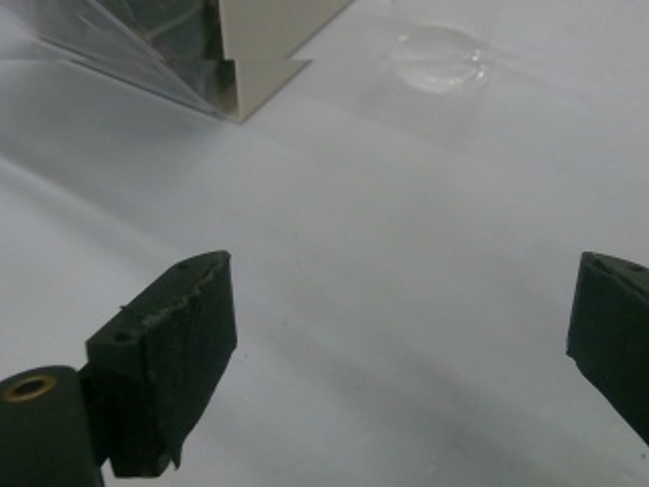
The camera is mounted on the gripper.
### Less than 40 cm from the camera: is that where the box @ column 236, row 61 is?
yep

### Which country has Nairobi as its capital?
Nairobi is the capital of Kenya.

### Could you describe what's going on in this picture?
Two dark gripper fingers reach in from the lower left and the right, with an open gap between them over a pale, slightly creased surface. At the top left is part of a box-like object with clear and off-white sides, and near the top right sits something clear with a rounded base.

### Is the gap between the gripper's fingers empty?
Yes, it's empty.

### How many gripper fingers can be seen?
Two

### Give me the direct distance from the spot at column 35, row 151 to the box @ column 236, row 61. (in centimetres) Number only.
9.5

